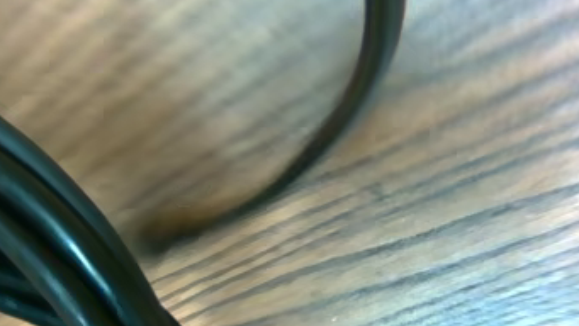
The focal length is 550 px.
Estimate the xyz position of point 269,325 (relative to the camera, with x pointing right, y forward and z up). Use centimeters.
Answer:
(-0.6, 15.1, -4.5)

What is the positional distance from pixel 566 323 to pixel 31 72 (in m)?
0.154

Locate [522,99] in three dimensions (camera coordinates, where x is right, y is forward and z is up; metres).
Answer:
(0.051, 0.134, 0.014)

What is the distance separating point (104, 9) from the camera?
0.144 metres

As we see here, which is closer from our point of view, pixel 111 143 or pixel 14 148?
pixel 14 148

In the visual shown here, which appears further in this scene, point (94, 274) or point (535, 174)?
point (535, 174)

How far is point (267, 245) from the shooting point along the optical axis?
0.148m

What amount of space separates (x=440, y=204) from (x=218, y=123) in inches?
2.32

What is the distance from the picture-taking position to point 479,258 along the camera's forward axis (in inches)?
5.53

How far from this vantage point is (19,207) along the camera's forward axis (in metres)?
0.076

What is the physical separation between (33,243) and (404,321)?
0.332 feet

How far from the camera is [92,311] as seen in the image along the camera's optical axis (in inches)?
2.93

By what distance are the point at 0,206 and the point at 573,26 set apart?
0.121 m

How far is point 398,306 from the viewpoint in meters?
0.145

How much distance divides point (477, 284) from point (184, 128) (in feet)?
0.276

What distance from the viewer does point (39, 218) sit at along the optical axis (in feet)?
0.250

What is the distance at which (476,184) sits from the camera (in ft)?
0.452

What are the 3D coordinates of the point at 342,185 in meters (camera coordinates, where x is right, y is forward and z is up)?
(0.013, 0.143, -0.006)

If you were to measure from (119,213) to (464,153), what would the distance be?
0.092 m

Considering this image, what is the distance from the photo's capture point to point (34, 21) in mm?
148

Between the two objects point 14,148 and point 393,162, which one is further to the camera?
point 393,162
